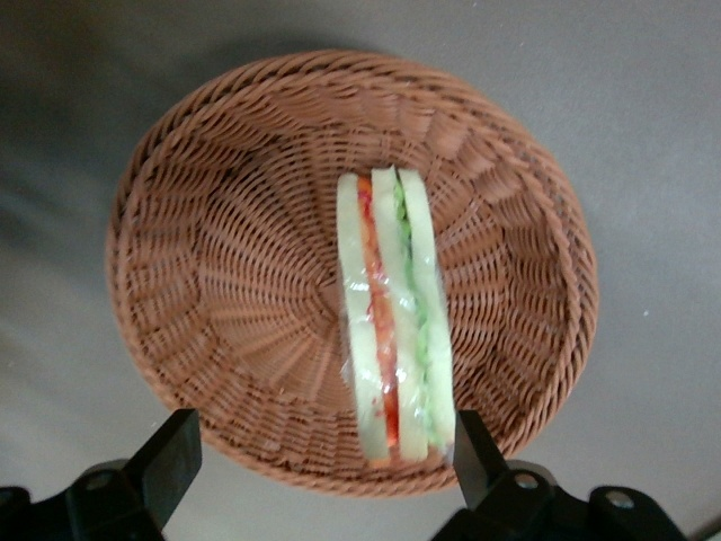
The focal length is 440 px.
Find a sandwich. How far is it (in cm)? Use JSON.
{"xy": [399, 337], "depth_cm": 21.0}
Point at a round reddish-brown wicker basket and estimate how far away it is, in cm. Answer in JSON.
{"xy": [223, 258], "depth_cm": 29.9}
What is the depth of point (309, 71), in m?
0.211
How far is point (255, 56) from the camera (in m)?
0.255
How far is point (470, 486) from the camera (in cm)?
12.6
